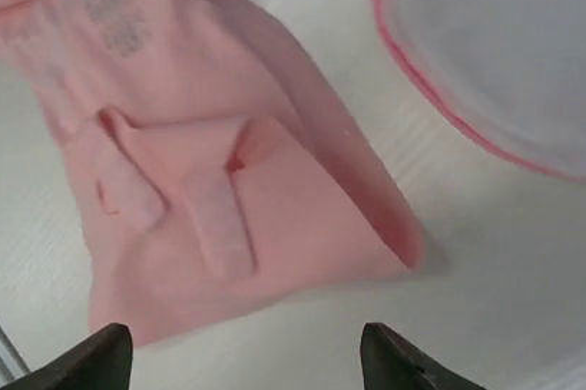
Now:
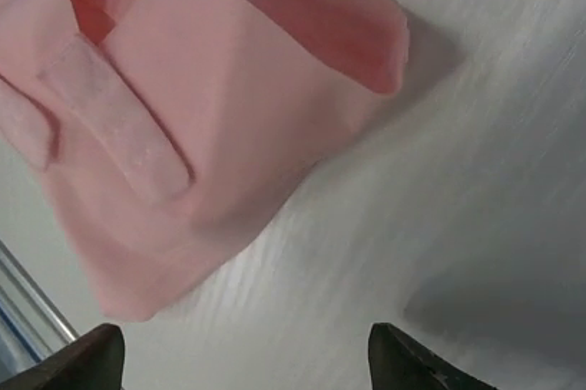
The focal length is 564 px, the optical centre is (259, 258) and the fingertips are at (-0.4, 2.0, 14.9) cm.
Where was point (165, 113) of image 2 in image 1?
[253, 227]
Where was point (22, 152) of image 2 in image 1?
[124, 218]
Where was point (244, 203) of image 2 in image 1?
[278, 294]
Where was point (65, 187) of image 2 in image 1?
[138, 247]
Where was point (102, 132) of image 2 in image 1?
[202, 224]
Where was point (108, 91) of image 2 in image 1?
[221, 201]
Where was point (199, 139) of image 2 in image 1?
[273, 250]
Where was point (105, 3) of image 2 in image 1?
[238, 150]
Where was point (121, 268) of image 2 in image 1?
[138, 307]
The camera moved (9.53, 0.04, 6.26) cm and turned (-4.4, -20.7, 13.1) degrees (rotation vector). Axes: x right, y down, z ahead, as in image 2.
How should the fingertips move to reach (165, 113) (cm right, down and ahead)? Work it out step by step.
In image 1: (253, 227)
Lens distortion: small
With the camera's turn undone = (253, 227) rotated by (4.4, 20.7, -13.1) degrees = (451, 158)
Shift in x = 451 − 165 = 286 px
Pixels from centre = 451 − 259 = 192 px
Depth = (focal length × move right − pixels from centre × move ahead) / shift = (564 × 9.53 − 192 × 6.26) / 286 = (5374.92 − 1201.92) / 286 = 4173 / 286 = 14.6 cm
Right of the camera = (x − centre x) × depth / focal length = (165 − 259) × 14.6 / 564 = -2.4 cm
Down from the camera = (y − centre y) × depth / focal length = (113 − 258) × 14.6 / 564 = -3.8 cm
Offset = (right, down, depth) − fingertips = (-2.4, -3.8, 14.6) − (-0.4, 2.0, 14.9) = (-2.0, -5.8, -0.3) cm
Between the fingers? no
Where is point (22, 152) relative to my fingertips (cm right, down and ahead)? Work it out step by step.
In image 1: (124, 218)
Lens distortion: small
With the camera's turn undone = (124, 218) rotated by (4.4, 20.7, -13.1) degrees = (318, 184)
Shift in x = 318 − 22 = 296 px
Pixels from centre = 318 − 259 = 59 px
Depth = (focal length × move right − pixels from centre × move ahead) / shift = (564 × 9.53 − 59 × 6.26) / 296 = (5374.92 − 369.34) / 296 = 5005.58 / 296 = 16.9 cm
Right of the camera = (x − centre x) × depth / focal length = (22 − 259) × 16.9 / 564 = -7.1 cm
Down from the camera = (y − centre y) × depth / focal length = (152 − 258) × 16.9 / 564 = -3.2 cm
Offset = (right, down, depth) − fingertips = (-7.1, -3.2, 16.9) − (-0.4, 2.0, 14.9) = (-6.7, -5.2, 2.0) cm
Between the fingers? no
